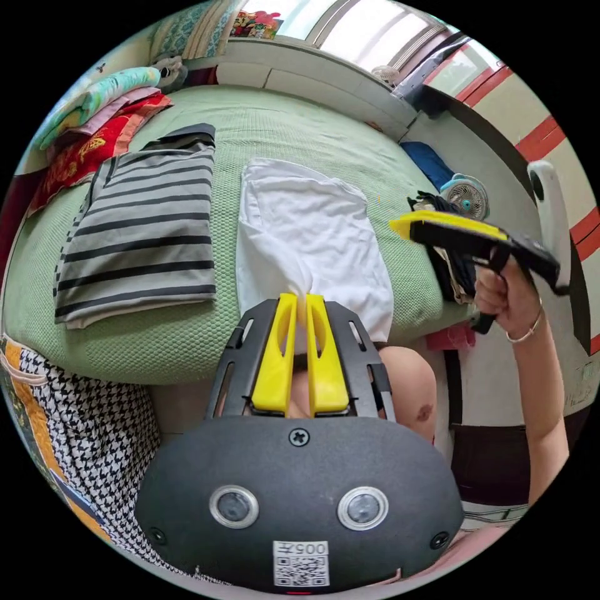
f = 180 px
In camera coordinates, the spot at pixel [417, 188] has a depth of 66.8 cm.
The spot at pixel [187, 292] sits 20.4 cm from the camera.
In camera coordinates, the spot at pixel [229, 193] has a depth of 27.3 cm.
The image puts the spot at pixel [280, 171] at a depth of 32.8 cm.
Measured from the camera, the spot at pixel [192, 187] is 20.9 cm away.
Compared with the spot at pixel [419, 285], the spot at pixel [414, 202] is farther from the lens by 9.4 cm.
